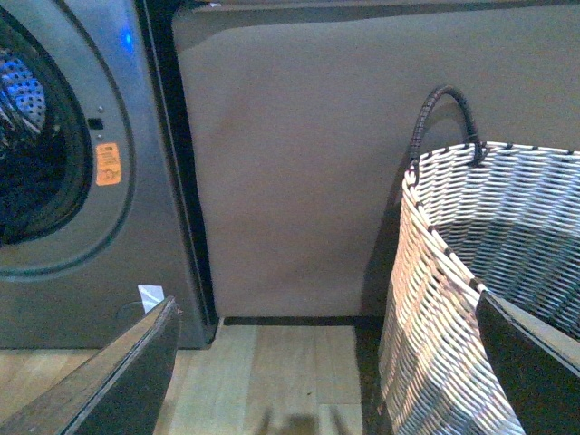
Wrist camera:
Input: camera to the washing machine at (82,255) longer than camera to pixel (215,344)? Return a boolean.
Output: false
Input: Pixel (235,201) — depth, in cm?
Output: 53.4 cm
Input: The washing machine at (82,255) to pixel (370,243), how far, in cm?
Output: 46.7 cm
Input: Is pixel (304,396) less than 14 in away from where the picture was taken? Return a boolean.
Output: false
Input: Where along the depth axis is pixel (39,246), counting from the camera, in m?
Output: 0.582 m
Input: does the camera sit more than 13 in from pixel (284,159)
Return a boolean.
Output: true
